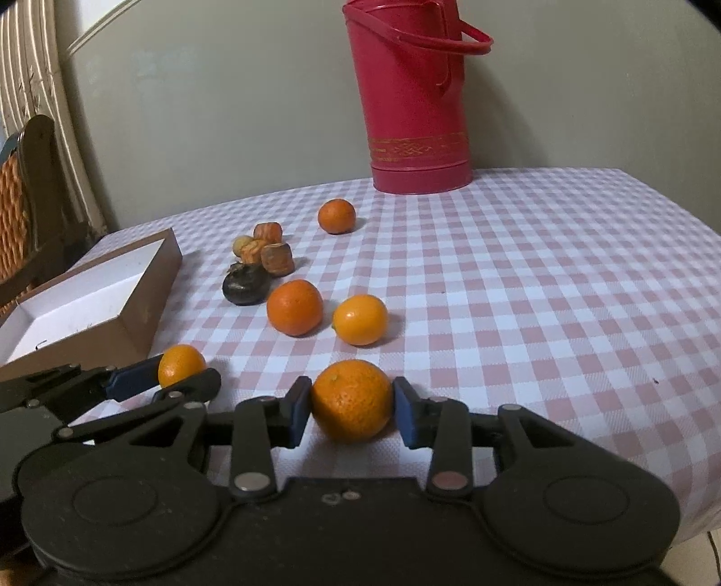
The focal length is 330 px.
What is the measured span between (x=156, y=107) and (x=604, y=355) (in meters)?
0.814

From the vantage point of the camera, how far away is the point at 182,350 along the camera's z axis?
0.570 feet

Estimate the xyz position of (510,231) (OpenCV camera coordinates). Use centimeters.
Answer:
(16.0, -7.3, 30.4)

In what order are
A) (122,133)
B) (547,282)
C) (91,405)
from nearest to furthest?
(91,405) < (547,282) < (122,133)

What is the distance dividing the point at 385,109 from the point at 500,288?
11.71 inches

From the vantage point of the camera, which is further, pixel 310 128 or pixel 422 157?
pixel 310 128

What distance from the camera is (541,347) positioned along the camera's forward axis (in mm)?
175

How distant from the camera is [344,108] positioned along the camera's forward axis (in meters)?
0.507

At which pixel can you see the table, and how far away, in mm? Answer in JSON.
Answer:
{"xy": [541, 271], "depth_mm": 239}

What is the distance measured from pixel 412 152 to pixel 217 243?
286 millimetres

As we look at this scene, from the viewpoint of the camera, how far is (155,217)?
68.9cm

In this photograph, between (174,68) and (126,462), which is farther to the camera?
(174,68)

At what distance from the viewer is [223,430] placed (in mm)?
86

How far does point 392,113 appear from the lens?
0.385 m

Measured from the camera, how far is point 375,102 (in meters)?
0.390

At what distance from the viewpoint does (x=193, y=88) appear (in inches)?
19.93

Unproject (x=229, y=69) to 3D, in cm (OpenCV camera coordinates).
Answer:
(-22.8, -43.8, 48.0)

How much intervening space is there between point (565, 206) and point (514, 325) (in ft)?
0.819
